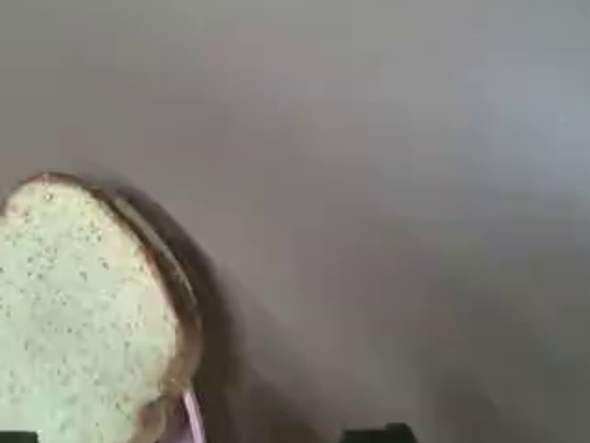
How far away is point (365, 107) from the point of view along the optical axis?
0.272 m

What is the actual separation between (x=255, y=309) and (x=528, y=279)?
4.09 inches

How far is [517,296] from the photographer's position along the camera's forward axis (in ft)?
0.834

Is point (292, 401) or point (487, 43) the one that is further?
point (292, 401)

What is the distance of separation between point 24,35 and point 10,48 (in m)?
0.010

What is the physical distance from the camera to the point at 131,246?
10.10 inches

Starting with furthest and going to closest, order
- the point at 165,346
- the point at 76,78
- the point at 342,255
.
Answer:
the point at 76,78, the point at 342,255, the point at 165,346

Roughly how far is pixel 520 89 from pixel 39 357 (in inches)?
7.98

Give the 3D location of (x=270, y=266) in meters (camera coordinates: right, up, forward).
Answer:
(-0.010, -0.018, 0.286)

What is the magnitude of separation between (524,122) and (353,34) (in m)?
0.071

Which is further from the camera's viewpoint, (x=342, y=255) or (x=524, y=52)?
(x=342, y=255)

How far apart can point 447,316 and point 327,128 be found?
0.274 ft

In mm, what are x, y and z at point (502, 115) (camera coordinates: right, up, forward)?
(72, 37, 256)

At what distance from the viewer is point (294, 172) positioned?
0.926 feet

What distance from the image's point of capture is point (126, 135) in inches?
12.17

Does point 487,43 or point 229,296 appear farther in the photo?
point 229,296

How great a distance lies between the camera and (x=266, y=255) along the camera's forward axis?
0.940 feet

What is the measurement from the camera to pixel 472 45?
0.850 ft

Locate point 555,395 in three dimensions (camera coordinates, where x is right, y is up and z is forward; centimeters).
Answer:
(8.9, -6.0, 25.0)

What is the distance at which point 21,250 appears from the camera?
273 millimetres

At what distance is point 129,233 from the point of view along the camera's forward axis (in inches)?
10.13

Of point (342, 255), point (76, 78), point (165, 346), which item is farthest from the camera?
point (76, 78)

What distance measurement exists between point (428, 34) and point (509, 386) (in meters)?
0.129
